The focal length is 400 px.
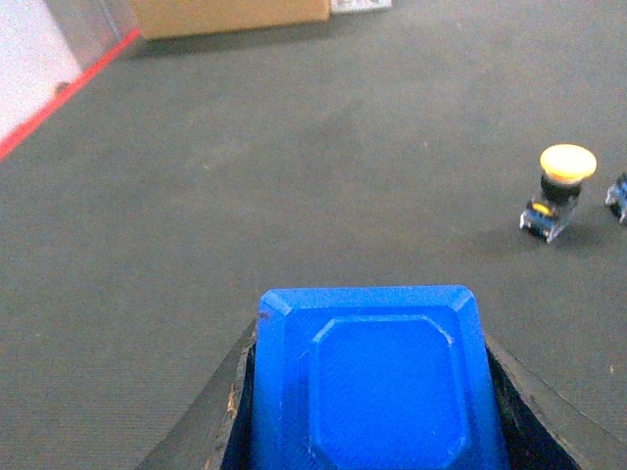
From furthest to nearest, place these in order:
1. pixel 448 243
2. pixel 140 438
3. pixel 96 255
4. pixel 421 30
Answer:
1. pixel 421 30
2. pixel 96 255
3. pixel 448 243
4. pixel 140 438

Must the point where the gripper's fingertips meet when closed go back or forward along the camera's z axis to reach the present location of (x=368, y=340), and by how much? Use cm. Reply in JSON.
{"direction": "back", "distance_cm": 2.5}

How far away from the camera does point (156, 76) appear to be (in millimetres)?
801

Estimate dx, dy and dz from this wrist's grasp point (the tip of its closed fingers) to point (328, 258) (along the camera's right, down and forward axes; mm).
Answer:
(-3, -10, 283)

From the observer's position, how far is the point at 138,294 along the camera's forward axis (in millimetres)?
385

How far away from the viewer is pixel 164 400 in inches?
11.90

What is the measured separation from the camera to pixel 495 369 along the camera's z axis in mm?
79

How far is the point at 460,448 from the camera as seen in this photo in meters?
0.07

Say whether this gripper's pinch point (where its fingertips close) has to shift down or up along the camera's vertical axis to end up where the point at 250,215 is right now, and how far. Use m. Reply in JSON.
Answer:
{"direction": "up", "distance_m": 0.055}

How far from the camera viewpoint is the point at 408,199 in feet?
1.41

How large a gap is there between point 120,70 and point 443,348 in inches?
38.79

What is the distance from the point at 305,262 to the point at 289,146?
223 mm

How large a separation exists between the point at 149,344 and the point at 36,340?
0.374ft

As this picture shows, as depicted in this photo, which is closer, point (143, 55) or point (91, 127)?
point (91, 127)

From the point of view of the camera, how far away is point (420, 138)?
1.689ft

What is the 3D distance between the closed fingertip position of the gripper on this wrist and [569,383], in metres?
0.25

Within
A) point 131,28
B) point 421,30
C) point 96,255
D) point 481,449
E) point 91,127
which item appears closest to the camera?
point 481,449

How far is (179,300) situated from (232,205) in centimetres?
13.9

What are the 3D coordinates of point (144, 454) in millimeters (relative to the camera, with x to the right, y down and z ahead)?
(-125, 147, 276)

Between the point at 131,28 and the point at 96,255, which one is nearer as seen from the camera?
the point at 96,255

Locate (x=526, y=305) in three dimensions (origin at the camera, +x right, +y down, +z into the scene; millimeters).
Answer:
(164, 49, 317)

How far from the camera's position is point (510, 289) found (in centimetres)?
33.0

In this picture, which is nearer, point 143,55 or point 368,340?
point 368,340

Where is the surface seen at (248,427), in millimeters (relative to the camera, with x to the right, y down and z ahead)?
(-14, 35, 76)

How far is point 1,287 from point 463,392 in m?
0.51

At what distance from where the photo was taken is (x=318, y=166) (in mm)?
498

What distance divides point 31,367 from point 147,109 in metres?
0.50
